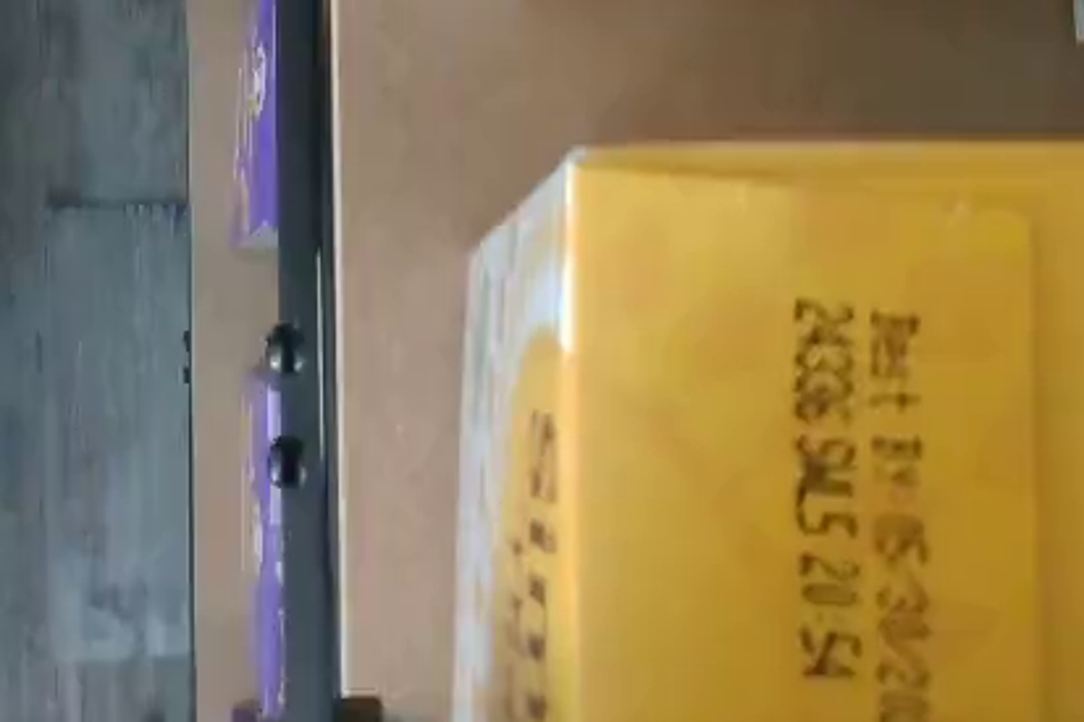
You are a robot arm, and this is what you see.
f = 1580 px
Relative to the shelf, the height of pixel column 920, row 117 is 0.0 cm.
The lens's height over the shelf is 24.5 cm.
